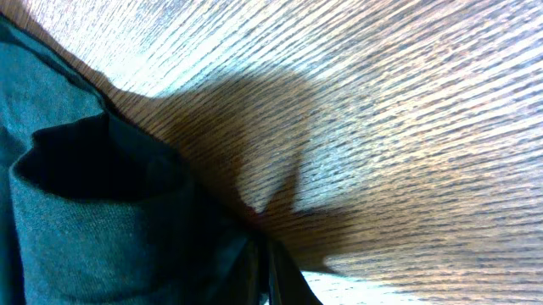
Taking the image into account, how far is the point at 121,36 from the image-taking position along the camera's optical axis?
106 mm

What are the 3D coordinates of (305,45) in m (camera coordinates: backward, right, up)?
(-0.072, 0.009, 0.028)

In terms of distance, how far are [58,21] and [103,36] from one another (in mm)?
33

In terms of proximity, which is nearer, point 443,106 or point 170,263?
point 443,106

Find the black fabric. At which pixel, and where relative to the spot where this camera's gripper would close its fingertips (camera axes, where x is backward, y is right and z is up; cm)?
(85, 221), offset (2.5, -4.7, 1.7)

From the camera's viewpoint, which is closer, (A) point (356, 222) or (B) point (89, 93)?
(A) point (356, 222)

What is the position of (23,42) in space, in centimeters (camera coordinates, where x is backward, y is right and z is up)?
(-13.8, -12.5, 5.5)

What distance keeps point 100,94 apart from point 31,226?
67mm

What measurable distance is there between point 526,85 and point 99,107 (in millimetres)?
141

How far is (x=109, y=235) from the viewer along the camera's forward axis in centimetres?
7.1

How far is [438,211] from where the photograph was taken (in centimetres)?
6.7

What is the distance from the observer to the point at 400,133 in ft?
0.219

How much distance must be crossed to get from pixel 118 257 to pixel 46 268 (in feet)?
0.078

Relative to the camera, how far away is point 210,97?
9.3 centimetres

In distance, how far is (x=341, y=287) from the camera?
8.7 cm

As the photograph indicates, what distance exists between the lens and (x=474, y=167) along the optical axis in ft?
0.200

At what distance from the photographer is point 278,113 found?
0.268 ft
